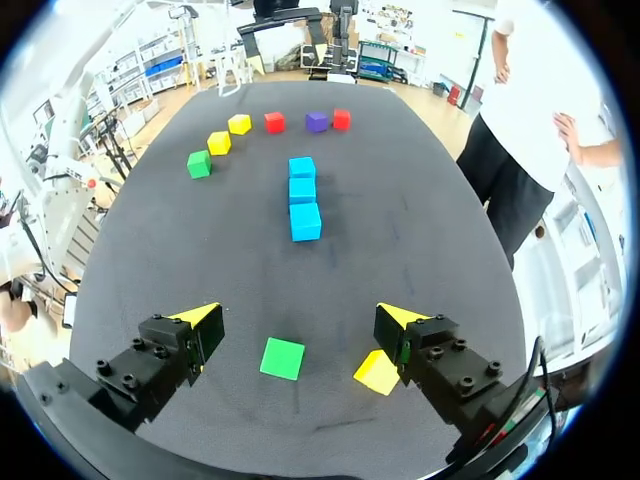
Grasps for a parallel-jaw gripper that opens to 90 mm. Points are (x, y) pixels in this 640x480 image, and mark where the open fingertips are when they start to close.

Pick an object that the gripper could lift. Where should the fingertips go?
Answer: [[300, 124], [332, 126]]

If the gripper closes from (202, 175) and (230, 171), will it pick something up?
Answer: No

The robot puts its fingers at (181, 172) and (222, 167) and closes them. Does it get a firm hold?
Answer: Yes

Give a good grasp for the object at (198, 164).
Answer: [[186, 171], [217, 164]]

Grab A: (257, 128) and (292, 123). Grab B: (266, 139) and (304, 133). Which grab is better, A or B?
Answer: A

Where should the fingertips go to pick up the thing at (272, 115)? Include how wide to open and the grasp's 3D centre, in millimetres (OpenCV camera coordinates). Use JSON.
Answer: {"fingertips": [[261, 128], [288, 123]], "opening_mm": 54, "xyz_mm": [-61, -206, 362]}

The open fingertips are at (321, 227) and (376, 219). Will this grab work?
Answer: No

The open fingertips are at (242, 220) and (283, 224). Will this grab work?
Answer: No

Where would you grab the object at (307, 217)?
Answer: [[281, 227], [327, 226]]

